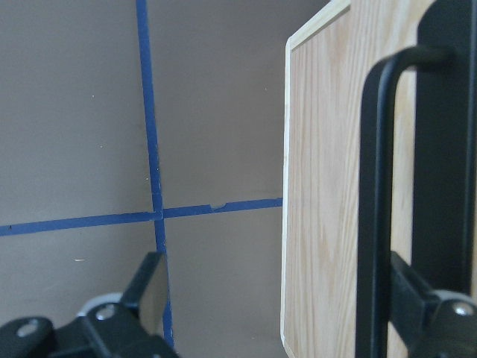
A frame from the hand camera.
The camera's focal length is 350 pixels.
Q1. Please report the distance between the lens and the handle @ [373, 186]. [mm] Format: JSON
A1. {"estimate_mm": 130}

Q2. can u tell if the handle @ [373, 186] is left or right of gripper
Format: JSON
A2. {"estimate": "right"}

